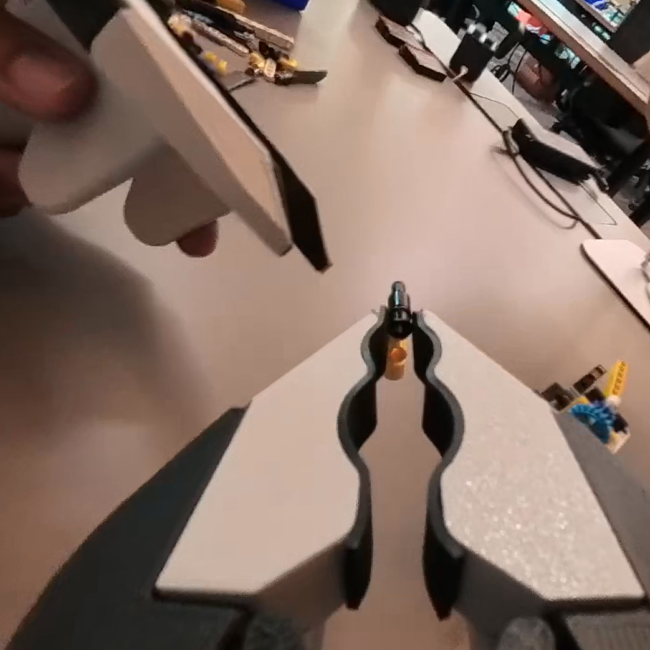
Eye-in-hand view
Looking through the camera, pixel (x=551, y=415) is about 3.4 in away.
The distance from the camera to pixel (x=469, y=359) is 4.2 in.
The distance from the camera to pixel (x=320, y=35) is 21.6 in.
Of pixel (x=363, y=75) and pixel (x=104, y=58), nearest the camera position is pixel (x=104, y=58).
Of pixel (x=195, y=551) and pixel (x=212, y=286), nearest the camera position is pixel (x=195, y=551).
